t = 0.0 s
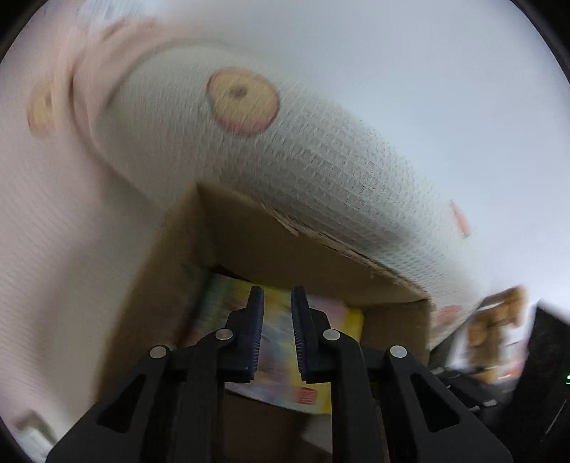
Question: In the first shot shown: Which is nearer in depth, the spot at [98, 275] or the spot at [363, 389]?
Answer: the spot at [363, 389]

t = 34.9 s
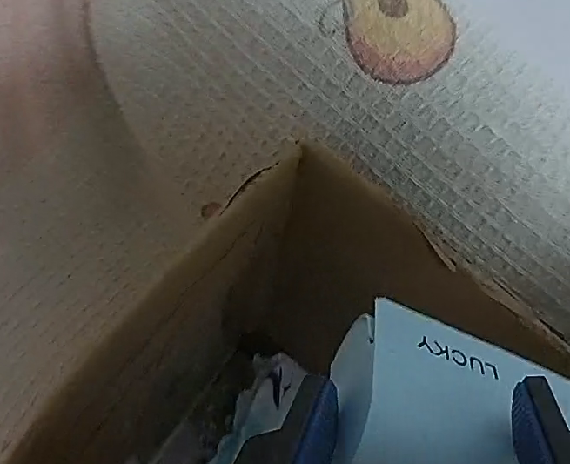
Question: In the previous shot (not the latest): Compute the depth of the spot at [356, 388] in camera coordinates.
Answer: around 51 mm

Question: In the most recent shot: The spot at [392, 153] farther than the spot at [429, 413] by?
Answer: around 104 mm

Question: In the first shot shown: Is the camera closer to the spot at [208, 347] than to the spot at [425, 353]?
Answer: yes

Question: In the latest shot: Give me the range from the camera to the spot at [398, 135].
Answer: around 215 mm

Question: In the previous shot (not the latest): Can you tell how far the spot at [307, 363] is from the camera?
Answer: around 68 mm

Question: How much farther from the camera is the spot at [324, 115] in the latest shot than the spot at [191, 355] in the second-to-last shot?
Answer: 149 mm

